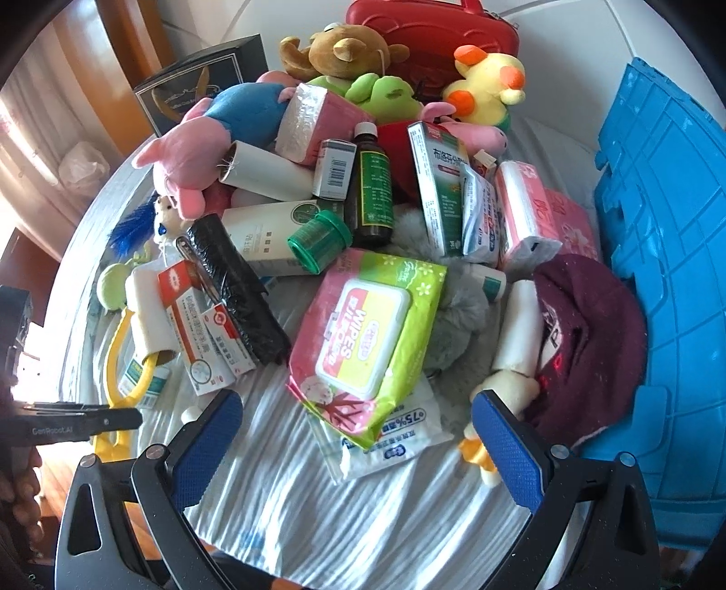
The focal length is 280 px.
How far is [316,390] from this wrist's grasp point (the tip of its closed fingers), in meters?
0.11

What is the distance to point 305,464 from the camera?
0.23m

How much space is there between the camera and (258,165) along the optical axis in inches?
8.75

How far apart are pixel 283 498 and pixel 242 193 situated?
316mm

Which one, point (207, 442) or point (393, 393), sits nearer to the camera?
point (207, 442)

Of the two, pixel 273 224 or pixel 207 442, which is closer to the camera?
pixel 207 442

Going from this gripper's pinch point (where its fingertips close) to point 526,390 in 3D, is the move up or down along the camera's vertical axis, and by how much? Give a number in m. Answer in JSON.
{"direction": "down", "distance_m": 0.033}

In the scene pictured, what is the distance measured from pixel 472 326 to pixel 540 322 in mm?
65

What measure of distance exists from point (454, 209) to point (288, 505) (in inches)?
12.64

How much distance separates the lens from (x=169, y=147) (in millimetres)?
185

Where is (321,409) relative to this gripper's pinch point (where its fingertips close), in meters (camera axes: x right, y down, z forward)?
(-0.033, 0.050, 0.091)

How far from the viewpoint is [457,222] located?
0.24 meters

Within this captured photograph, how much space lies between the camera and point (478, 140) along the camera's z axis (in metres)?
0.27

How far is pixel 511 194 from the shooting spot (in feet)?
0.73

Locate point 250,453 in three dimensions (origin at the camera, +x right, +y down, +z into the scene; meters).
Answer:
(-0.109, 0.147, 0.233)

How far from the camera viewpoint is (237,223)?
0.849ft

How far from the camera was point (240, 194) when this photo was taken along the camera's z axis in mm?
265

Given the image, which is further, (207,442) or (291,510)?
(291,510)

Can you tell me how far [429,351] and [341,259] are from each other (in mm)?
110

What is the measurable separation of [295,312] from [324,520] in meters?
0.21

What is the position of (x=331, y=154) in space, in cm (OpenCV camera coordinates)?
(-2.7, -14.3, 23.4)

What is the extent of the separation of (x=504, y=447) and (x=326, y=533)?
0.23 meters

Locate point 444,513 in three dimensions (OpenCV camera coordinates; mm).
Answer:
(88, 216, 221)

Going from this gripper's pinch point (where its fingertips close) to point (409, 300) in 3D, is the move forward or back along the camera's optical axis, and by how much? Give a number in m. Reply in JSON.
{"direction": "forward", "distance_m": 0.079}

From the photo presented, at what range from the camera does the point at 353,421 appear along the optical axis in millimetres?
207
